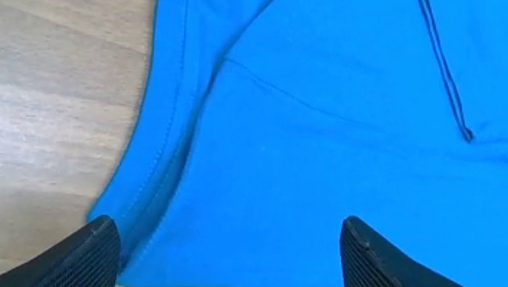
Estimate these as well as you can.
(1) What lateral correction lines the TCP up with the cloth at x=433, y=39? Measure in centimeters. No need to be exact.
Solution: Right by 11 centimetres.
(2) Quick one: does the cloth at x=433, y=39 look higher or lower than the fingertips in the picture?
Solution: Higher.
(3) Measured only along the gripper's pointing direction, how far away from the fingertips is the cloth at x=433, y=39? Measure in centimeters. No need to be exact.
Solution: About 18 centimetres.
